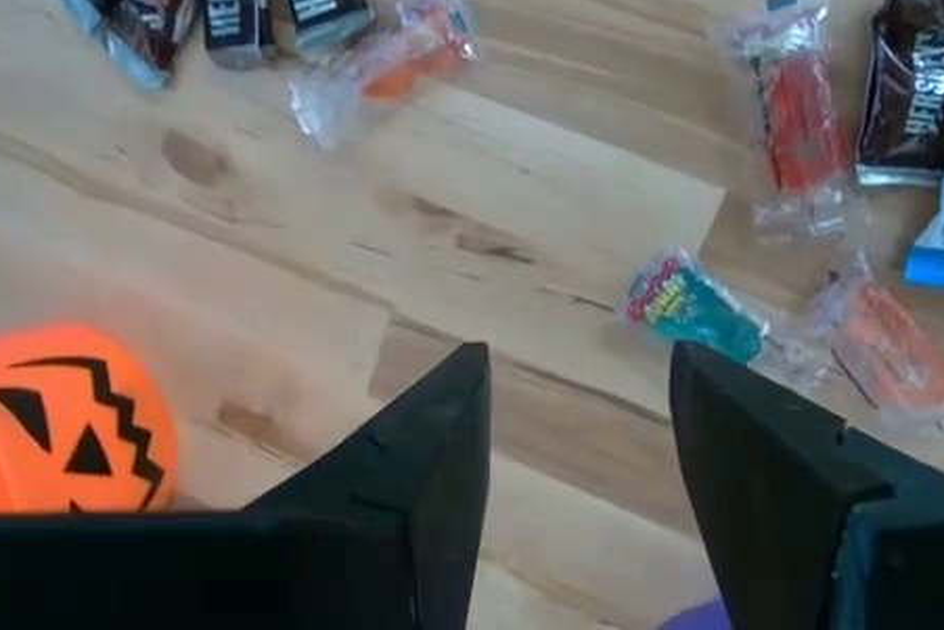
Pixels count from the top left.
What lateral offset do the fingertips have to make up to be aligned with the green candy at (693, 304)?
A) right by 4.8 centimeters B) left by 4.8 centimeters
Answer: A
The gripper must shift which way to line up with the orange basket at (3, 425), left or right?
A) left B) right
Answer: A
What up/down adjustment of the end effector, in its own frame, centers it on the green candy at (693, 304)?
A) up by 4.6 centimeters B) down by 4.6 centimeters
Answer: B
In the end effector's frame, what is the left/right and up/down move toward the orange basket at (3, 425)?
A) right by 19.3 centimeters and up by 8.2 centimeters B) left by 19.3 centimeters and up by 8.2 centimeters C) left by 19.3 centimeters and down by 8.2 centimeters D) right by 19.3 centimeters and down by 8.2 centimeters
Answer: C
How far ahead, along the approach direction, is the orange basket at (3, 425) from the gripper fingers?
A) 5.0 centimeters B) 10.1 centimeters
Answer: B
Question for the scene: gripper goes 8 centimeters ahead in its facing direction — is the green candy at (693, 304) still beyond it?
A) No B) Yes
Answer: B
